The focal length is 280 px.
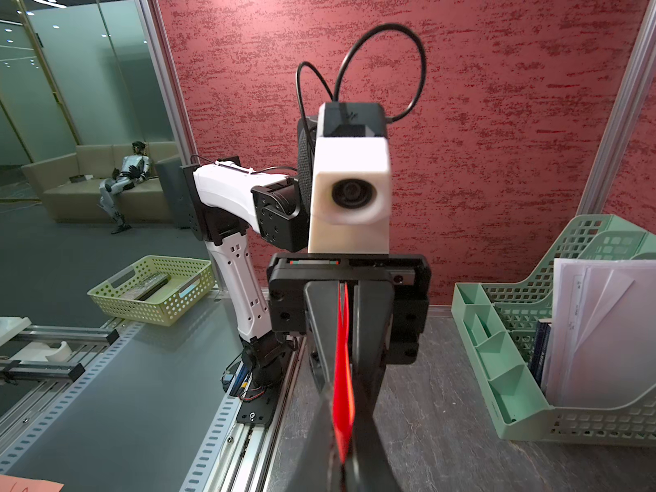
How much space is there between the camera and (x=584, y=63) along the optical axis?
1.770ft

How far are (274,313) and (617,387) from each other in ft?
2.015

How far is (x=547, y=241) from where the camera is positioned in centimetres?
71.9

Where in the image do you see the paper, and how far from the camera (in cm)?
[342, 375], 8.9 cm

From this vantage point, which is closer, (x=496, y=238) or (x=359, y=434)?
(x=359, y=434)

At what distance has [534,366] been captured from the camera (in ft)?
1.625

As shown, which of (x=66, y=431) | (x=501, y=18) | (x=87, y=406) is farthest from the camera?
(x=87, y=406)

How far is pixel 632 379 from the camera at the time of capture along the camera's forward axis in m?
0.435

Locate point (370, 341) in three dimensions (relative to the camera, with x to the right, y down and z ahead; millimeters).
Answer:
(20, 42, 131)

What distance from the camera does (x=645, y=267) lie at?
39.3 cm

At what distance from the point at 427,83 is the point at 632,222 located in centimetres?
52.1

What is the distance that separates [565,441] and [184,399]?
0.747 m

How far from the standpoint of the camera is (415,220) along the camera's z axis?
0.750m

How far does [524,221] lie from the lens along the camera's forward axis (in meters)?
0.705

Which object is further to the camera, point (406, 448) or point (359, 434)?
point (406, 448)

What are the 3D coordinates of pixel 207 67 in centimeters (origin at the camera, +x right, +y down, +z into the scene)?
(-28.7, -39.7, 66.4)

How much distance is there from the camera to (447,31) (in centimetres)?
55.4

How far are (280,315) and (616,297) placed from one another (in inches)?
20.87

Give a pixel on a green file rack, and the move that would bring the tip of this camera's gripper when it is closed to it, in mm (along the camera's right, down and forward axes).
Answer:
[518,384], offset (367, 202, 429)
